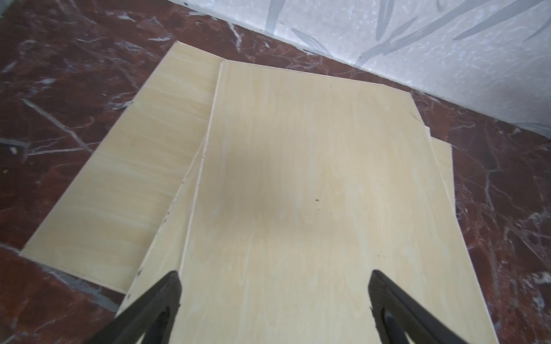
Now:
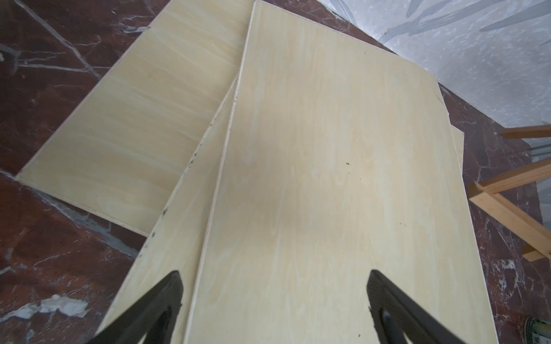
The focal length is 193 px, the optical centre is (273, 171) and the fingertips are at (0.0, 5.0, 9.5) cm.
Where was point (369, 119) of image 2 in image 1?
[339, 151]
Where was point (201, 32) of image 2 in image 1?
[176, 98]
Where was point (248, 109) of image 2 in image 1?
[216, 162]
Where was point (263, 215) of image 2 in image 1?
[230, 265]
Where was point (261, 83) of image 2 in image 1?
[228, 136]
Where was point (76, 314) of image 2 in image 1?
out of view
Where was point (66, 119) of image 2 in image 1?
[63, 194]
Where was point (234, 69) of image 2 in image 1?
[206, 124]
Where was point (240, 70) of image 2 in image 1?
[208, 128]
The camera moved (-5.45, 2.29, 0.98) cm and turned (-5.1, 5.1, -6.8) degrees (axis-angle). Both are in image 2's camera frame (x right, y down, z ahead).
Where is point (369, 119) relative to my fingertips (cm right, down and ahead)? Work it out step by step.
Match in image 1: (339, 151)
Lens distortion: small
Corrected for the turn = (339, 151) rotated by (5.1, -5.1, 6.8) degrees = (324, 141)
Parallax in x = 324 - 369 = -45 px
Pixels from centre = 324 - 273 = 51 px
Depth = (focal length * move right - pixels from centre * move ahead) / parallax = (193 * (-5.45) - 51 * 0.98) / (-45) = (-1051.85 - 49.98) / (-45) = -1101.83 / (-45) = 24.5 cm
Right of the camera ≈ 12.1 cm
Down from the camera ≈ -6.1 cm
From the fingertips = (right, down, depth) - fingertips = (12.1, -6.1, 24.5) - (0.0, 5.0, 9.5) = (12.1, -11.1, 15.0) cm
Would the fingertips close on that exact spot? no
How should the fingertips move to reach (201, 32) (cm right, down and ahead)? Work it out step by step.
Match in image 1: (176, 98)
Lens distortion: small
Corrected for the turn = (176, 98) rotated by (5.1, -5.1, 6.8) degrees = (160, 60)
Parallax in x = 160 - 201 = -41 px
Pixels from centre = 160 - 273 = -113 px
Depth = (focal length * move right - pixels from centre * move ahead) / parallax = (193 * (-5.45) - (-113) * 0.98) / (-41) = (-1051.85 - (-110.74)) / (-41) = -941.11 / (-41) = 23.0 cm
Right of the camera ≈ -8.6 cm
Down from the camera ≈ -15.5 cm
From the fingertips = (right, down, depth) - fingertips = (-8.6, -15.5, 23.0) - (0.0, 5.0, 9.5) = (-8.6, -20.5, 13.5) cm
Would the fingertips close on that exact spot? no
